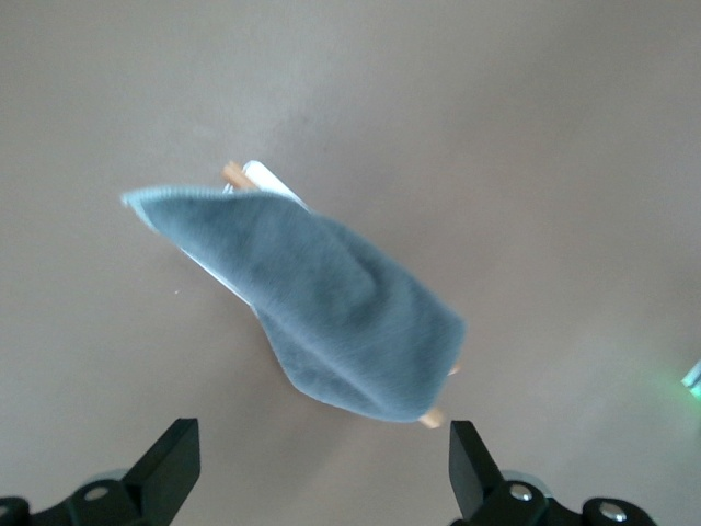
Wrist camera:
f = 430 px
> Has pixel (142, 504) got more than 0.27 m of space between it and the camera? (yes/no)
no
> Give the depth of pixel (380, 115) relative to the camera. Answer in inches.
~15.9 in
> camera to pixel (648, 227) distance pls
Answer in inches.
~19.3 in
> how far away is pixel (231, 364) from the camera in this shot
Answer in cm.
~39.8 cm
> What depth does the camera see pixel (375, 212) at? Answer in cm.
~41.3 cm
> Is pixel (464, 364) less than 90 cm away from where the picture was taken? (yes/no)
yes
